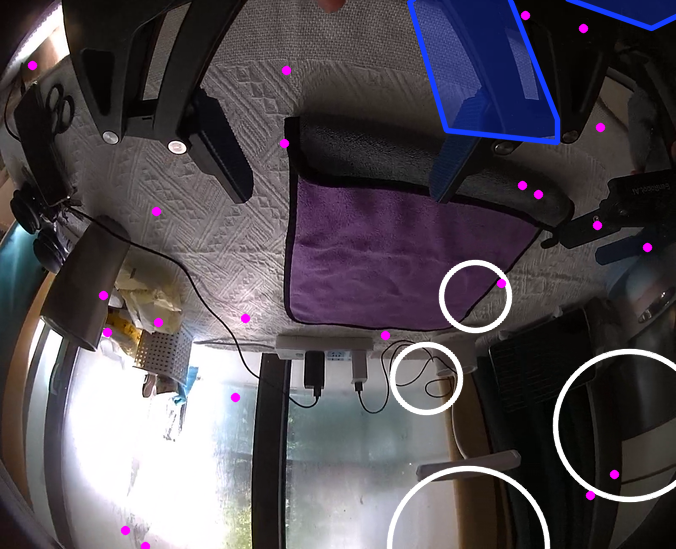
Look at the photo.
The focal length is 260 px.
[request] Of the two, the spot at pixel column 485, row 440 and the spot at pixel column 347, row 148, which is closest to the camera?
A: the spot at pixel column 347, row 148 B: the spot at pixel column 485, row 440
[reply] A
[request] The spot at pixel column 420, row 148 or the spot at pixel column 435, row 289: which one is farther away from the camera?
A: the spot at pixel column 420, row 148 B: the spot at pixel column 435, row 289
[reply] B
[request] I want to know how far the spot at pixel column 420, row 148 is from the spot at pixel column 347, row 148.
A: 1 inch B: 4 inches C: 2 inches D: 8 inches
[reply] C
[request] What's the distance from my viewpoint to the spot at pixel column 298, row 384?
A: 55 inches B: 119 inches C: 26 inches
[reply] C
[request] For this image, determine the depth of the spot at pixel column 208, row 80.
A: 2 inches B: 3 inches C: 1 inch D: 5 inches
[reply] D
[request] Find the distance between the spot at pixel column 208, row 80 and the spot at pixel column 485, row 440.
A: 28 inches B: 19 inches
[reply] A
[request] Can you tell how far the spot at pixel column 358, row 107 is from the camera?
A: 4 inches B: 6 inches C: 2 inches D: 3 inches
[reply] B
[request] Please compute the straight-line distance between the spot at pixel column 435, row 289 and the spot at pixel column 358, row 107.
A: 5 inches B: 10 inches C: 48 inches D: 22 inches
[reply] B
